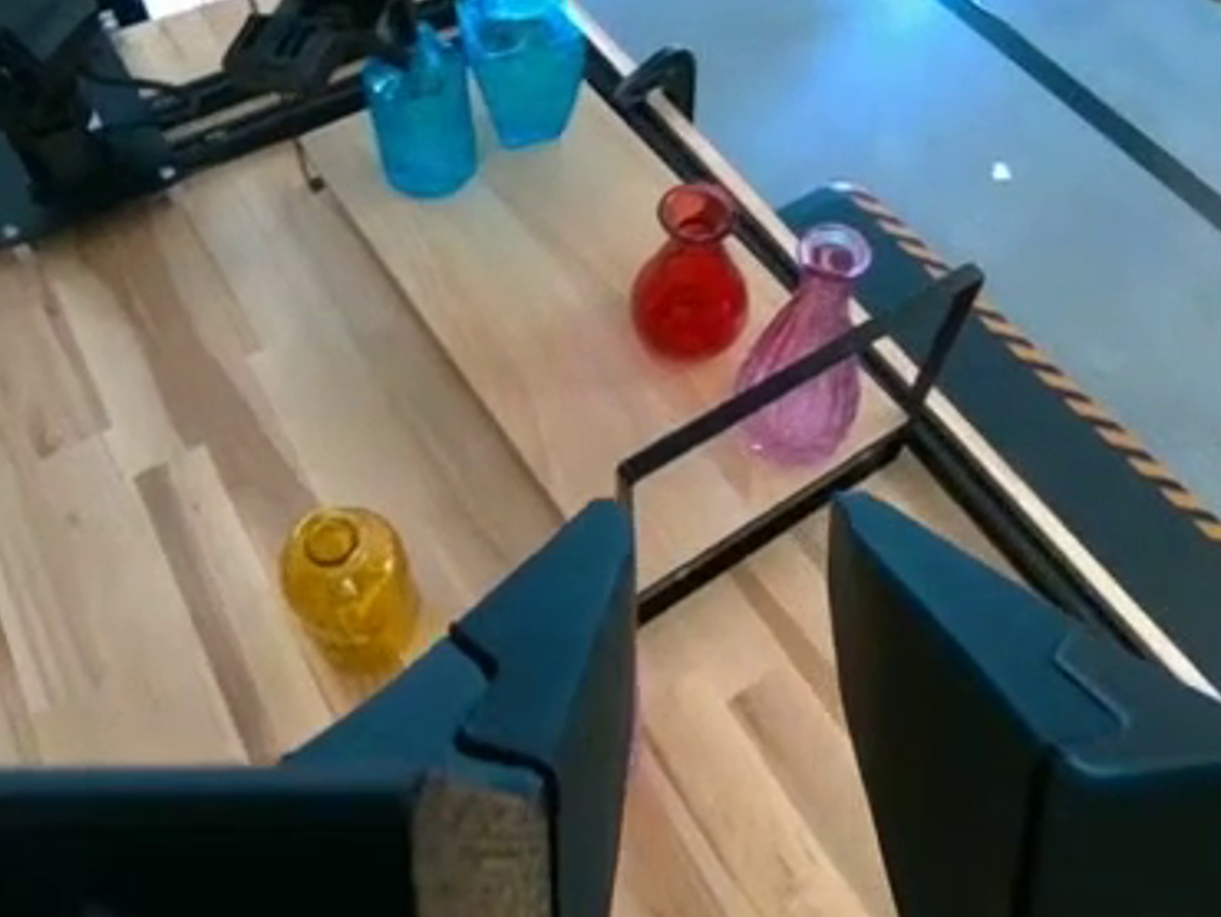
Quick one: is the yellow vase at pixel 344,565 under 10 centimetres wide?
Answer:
yes
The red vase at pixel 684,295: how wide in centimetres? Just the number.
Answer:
5.3
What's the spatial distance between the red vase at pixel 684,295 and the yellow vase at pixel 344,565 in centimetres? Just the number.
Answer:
23.0
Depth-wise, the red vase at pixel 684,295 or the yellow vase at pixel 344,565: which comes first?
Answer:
yellow vase
